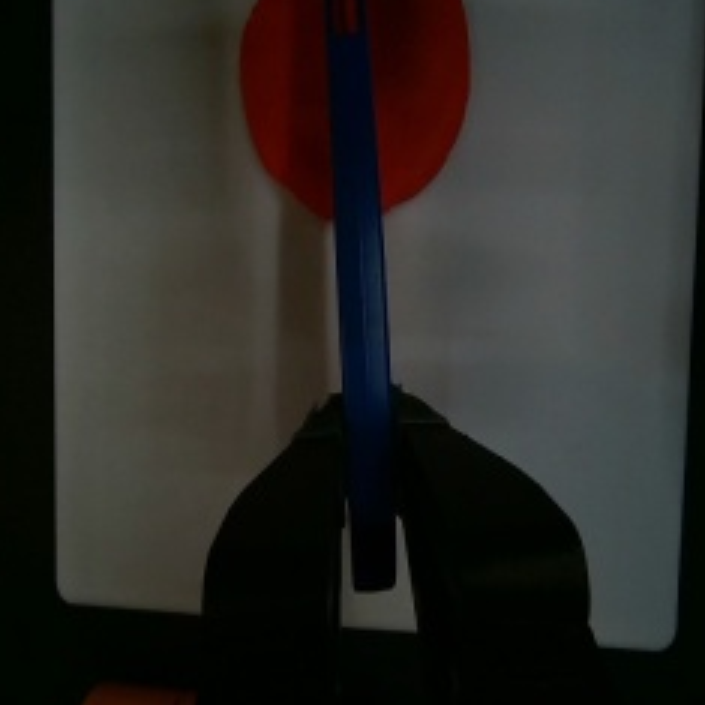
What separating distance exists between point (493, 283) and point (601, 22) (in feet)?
0.298

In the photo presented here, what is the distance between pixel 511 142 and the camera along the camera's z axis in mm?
193

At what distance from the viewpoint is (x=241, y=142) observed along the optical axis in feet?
0.643

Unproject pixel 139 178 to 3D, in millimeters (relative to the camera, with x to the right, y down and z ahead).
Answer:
(-90, -55, 197)

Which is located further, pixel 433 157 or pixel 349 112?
pixel 433 157

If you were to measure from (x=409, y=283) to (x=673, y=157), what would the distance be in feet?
0.372

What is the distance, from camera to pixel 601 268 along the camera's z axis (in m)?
0.192

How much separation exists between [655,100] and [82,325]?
24.7cm

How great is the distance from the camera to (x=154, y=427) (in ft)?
0.646

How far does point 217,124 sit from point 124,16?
5.4cm

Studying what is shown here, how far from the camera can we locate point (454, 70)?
0.177 meters

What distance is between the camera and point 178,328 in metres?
0.197

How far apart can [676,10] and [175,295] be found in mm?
222

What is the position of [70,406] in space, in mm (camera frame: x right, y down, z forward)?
(-120, 17, 198)

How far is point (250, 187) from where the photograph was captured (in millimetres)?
196

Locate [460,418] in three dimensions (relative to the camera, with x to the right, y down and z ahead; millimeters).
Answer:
(44, 20, 194)

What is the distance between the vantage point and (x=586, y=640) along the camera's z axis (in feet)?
0.235

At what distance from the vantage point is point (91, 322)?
197 millimetres

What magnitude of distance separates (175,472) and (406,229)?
4.84 inches

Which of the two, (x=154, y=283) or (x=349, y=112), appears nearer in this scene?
(x=349, y=112)

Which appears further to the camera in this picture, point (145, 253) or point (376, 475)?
point (145, 253)
